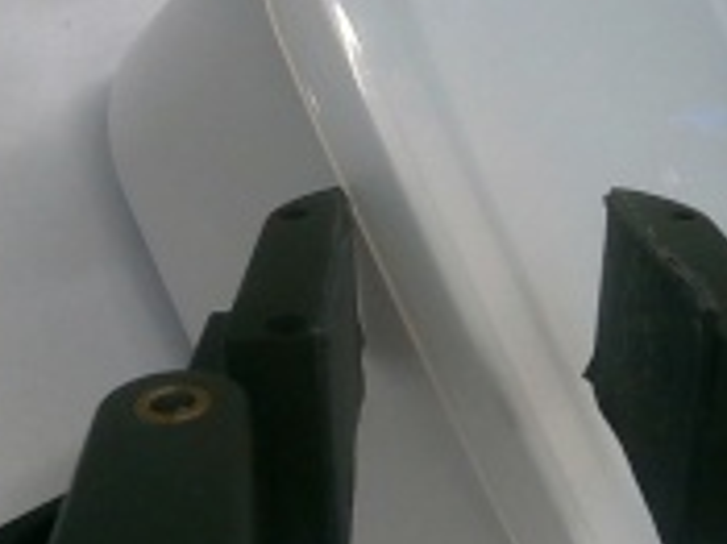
Checking: how far is the spot at (596, 280) from my camera right now in inches? Number only.
=> 4.2
The spot at (450, 350) — depth in inches? Number only.
=> 3.6
How far from the camera would you say the spot at (483, 425) is in inches? Number only.
=> 3.7
What's the distance to the spot at (159, 313) from the camera position in inches? Number only.
=> 5.9
What's the z-distance of the spot at (85, 134) from the camera in inches? Number only.
=> 5.9
What's the depth to the spot at (321, 85) in inches? Number only.
=> 3.6
What's the camera depth reading for the spot at (608, 105) in inches? Number only.
=> 4.8
